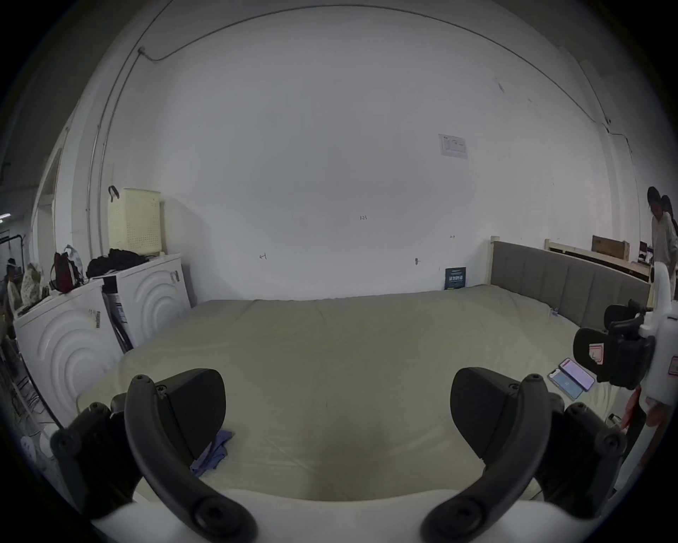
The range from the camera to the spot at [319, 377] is 53.1 cm.
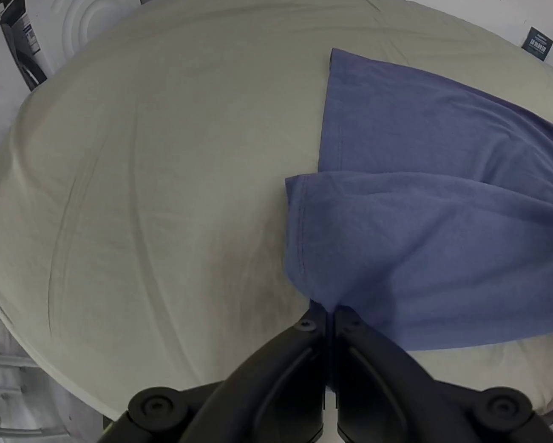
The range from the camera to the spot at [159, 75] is 28.9 cm.
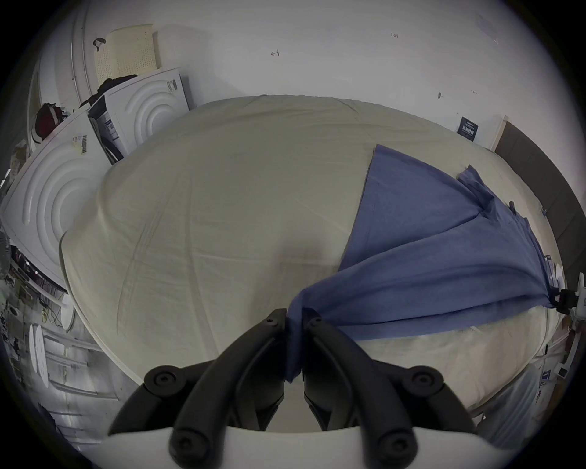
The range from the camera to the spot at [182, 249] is 18.8 cm.
